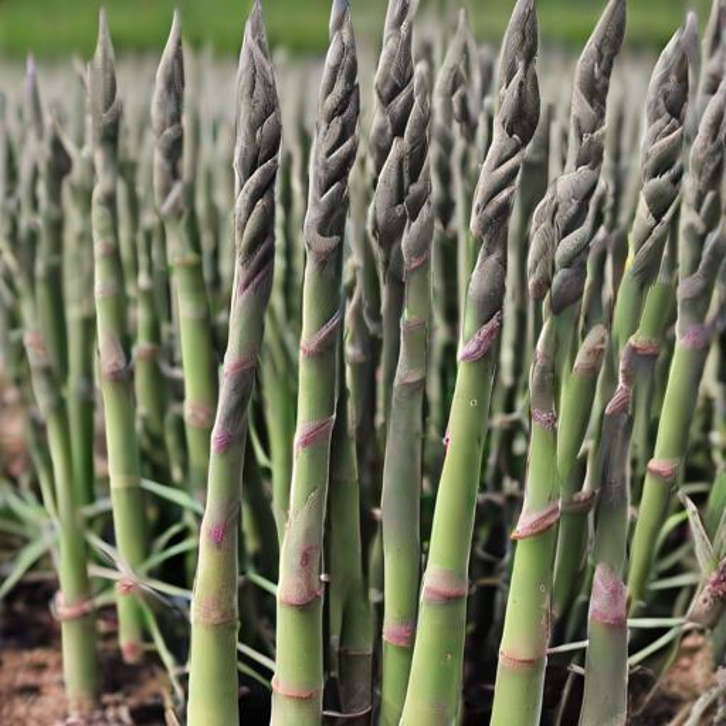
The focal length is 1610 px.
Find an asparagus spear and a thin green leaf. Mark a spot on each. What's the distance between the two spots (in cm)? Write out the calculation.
Asparagus spear: at (234, 387), depth ≈ 46.6 cm
Thin green leaf: at (699, 536), depth ≈ 51.8 cm
Gap in the image plane ≈ 15.4 cm
Depth gap = 51.8 - 46.6 = 5.2 cm
Straight-line distance = sqrt(gap in the image plane^2 + depth gap^2) = sqrt(15.4^2 + 5.2^2) = 16.3 cm
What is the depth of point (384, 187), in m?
0.470
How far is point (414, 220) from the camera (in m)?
0.470
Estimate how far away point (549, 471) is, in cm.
46.5
